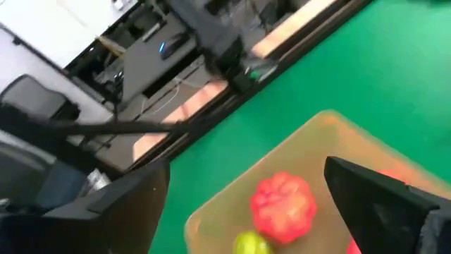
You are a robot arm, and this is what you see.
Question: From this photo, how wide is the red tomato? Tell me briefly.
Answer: roughly 8.2 cm

